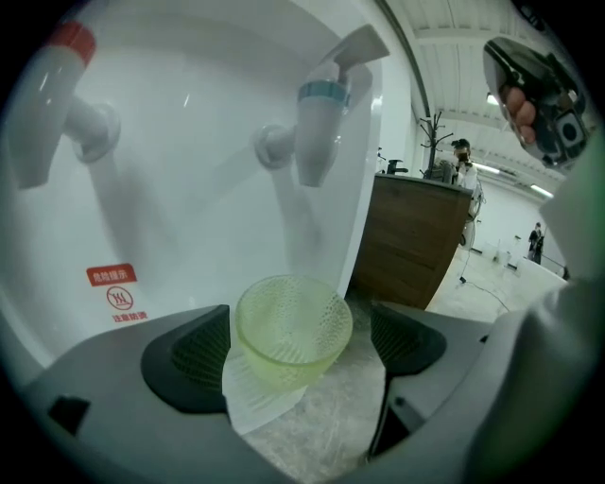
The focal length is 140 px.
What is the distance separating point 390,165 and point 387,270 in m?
0.682

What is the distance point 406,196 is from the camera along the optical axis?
1.537ft

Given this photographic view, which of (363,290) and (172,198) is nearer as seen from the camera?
(172,198)

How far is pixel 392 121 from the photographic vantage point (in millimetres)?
761

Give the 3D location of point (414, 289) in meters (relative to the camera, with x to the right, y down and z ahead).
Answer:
(0.477, 0.211, 0.506)

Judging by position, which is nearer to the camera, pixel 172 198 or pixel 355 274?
pixel 172 198

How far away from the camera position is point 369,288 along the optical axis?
2.247 ft

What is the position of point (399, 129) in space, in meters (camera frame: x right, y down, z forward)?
(0.800, -0.935, 0.874)

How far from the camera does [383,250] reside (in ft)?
1.941

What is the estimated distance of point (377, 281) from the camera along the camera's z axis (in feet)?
2.098

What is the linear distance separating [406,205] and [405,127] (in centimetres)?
120.9

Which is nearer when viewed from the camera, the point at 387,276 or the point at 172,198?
the point at 172,198

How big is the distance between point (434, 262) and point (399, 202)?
0.889ft

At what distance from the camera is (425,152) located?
82.07 inches

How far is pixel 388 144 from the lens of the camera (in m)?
0.784

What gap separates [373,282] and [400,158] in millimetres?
1146

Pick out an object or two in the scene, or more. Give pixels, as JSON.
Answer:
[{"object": "pale green ribbed cup", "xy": [293, 325]}, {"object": "red-capped tap", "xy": [53, 103]}, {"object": "blue-capped tap", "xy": [317, 124]}]

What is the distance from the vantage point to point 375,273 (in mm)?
641
